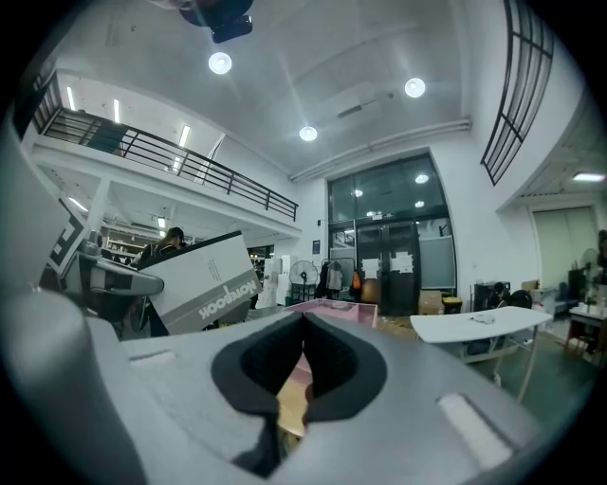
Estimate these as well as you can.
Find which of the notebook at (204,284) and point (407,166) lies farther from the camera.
point (407,166)
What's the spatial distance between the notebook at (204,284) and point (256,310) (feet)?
14.5 ft
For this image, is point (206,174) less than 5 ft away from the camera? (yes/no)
no
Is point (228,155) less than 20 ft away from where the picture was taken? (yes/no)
yes
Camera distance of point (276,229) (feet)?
14.2 ft
